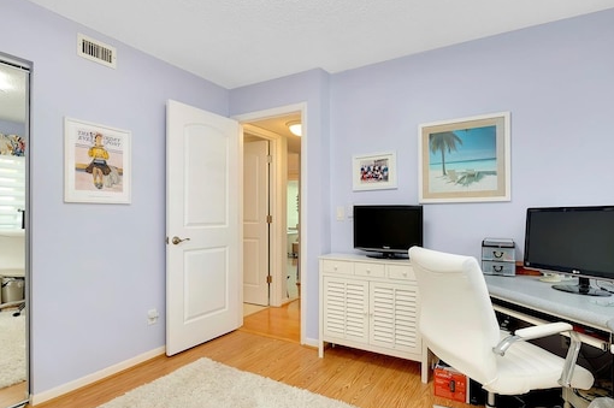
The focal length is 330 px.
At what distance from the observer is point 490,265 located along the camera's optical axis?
7.43ft

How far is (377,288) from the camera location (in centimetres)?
259

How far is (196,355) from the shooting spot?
282 centimetres

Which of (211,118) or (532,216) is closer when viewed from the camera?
(532,216)

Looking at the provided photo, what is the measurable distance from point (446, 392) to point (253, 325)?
6.84ft

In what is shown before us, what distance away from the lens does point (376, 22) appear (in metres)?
2.33

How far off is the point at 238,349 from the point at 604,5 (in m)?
3.65

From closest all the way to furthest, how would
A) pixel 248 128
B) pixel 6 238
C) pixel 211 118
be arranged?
pixel 6 238 → pixel 211 118 → pixel 248 128

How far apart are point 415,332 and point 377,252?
2.36 ft

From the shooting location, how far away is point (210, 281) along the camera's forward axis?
10.3 ft

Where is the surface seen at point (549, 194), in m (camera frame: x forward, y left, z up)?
(2.30, -1.67, 0.06)

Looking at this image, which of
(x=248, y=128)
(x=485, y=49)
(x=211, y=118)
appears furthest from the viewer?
(x=248, y=128)

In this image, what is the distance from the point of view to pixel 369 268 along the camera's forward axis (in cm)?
263

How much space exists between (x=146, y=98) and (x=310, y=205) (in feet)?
5.39

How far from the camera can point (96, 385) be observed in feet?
7.59

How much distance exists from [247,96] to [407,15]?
179cm

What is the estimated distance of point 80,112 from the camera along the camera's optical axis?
2.33 metres

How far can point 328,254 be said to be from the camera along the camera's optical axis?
307 centimetres

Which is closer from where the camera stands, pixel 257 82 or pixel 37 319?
pixel 37 319

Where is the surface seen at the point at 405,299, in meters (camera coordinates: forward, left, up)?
(2.48, -0.73, -0.71)

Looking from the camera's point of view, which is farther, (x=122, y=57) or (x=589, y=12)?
(x=122, y=57)

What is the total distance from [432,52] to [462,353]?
2299 mm

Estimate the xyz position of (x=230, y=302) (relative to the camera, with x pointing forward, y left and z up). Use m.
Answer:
(3.37, 0.77, -1.00)
